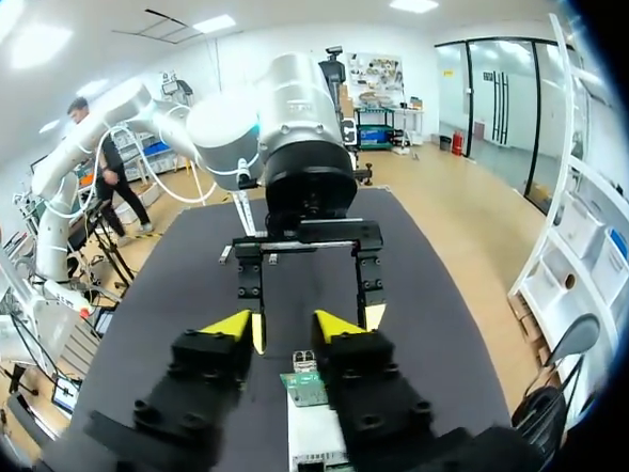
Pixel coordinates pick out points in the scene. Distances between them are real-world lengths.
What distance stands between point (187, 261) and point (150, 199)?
301.7cm

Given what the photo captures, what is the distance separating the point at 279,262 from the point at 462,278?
4.425ft

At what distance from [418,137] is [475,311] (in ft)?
11.849

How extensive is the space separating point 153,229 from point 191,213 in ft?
6.540

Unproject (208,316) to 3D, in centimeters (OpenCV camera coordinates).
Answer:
(-17.7, 13.9, 33.7)

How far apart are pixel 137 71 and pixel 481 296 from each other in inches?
227.30

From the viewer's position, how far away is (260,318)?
0.575 ft

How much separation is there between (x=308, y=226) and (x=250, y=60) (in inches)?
154.78

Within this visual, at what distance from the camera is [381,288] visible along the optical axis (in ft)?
0.625

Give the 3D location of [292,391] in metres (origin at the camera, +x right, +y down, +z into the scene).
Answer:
(-0.015, 0.128, 0.153)

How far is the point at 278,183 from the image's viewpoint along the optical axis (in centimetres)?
15.7

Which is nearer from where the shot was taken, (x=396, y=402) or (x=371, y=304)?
(x=396, y=402)

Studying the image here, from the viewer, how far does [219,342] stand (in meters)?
0.079

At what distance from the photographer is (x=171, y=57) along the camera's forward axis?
95.33 inches

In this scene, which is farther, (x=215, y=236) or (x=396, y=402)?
(x=215, y=236)

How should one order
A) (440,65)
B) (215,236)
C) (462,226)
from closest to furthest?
(215,236) < (462,226) < (440,65)

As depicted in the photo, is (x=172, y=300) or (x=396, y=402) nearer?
(x=396, y=402)

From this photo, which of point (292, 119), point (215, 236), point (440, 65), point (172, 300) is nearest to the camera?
point (292, 119)

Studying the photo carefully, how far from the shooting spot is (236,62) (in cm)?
271.7

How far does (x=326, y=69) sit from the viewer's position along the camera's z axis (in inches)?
67.70

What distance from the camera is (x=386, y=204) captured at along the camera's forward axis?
0.587 m

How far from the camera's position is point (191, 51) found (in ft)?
8.064

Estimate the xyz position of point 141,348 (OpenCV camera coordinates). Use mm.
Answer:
(-290, 199, 266)
